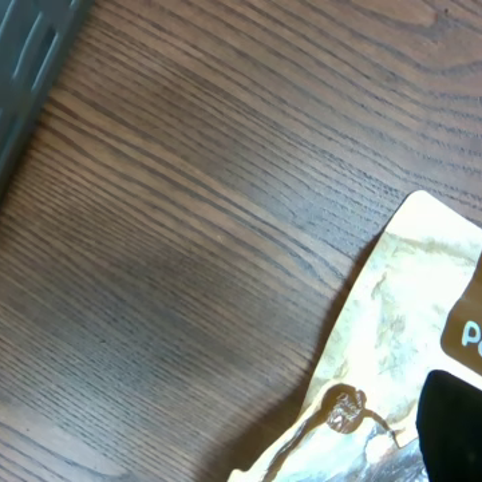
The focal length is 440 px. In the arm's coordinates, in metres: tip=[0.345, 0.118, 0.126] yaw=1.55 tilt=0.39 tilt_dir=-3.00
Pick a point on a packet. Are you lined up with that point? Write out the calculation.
Packet: pixel (455, 308)
Where the gripper would land: (198, 289)
Error right in the image ≈ 0.119 m
Error up in the image ≈ -0.003 m
Image right, in the arm's axes = (cos(yaw), sin(yaw)) = (cos(1.55), sin(1.55)) = (0.021, 1.000)
Image up, in the arm's axes = (-sin(yaw), cos(yaw)) = (-1.000, 0.021)
Move = error right × image right + error up × image up = 0.119 × (0.021, 1.000) + (-0.003) × (-1.000, 0.021) = (0.005, 0.119) m
New position = tip + move = (0.345, 0.118) + (0.005, 0.119) = (0.350, 0.237) m
Distance to move = √(0.005² + 0.119²) = 0.119 m
Lined up (within 0.02 m)? 0.119 ≥ 0.02, so no
